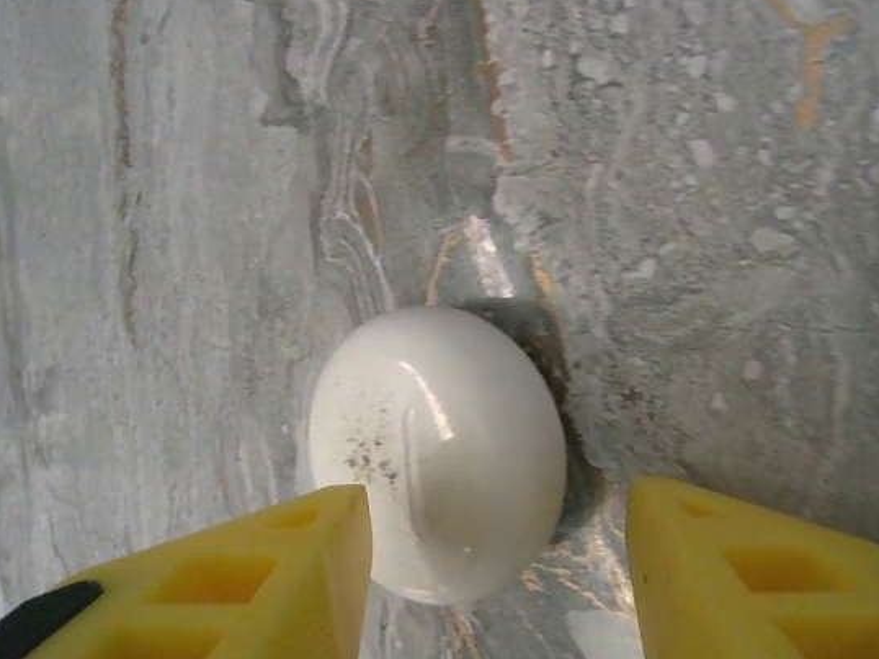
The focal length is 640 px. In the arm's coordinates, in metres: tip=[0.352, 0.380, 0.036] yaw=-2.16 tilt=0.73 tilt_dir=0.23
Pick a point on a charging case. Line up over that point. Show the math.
Charging case: pixel (438, 450)
Where the gripper would land: (500, 511)
Error right in the image ≈ -0.008 m
Error up in the image ≈ 0.009 m
Image right, in the arm's axes = (cos(yaw), sin(yaw)) = (cos(-2.16), sin(-2.16)) = (-0.556, -0.831)
Image up, in the arm's axes = (-sin(yaw), cos(yaw)) = (0.831, -0.556)
Move = error right · image right + error up · image up = -0.008 · (-0.556, -0.831) + 0.009 · (0.831, -0.556) = (0.012, 0.002) m
Goal = tip + move = (0.352, 0.380) + (0.012, 0.002) = (0.364, 0.382) m
Distance to move = √(0.012² + 0.002²) = 0.012 m
Lined up before moving (within 0.02 m)? 0.012 < 0.02, so yes
